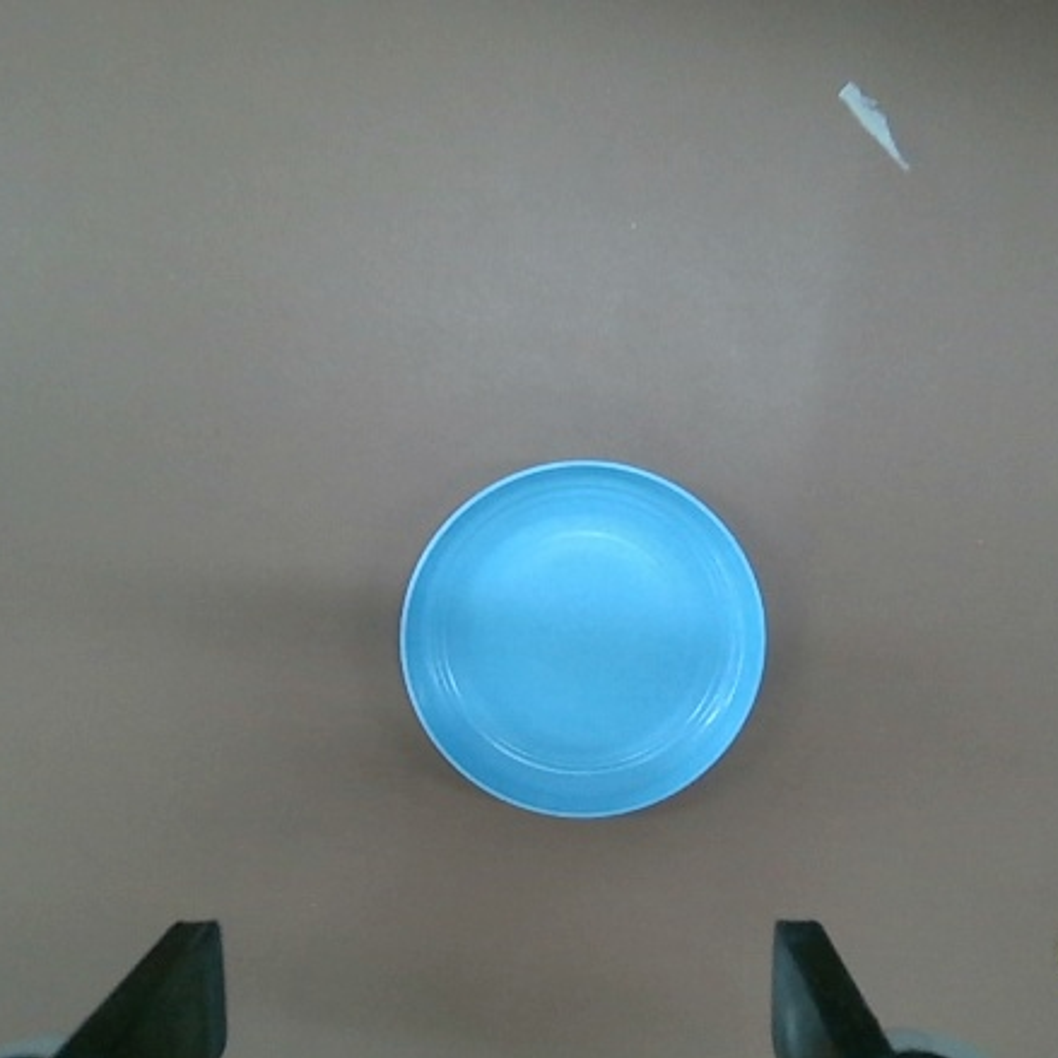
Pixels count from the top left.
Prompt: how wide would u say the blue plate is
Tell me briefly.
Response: About 196 millimetres.

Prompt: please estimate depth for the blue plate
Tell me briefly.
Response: That's 522 millimetres.

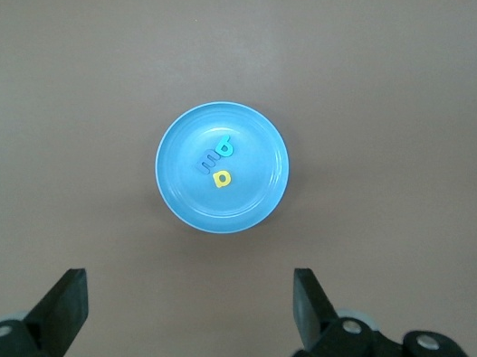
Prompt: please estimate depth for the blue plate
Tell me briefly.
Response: That's 538 millimetres.

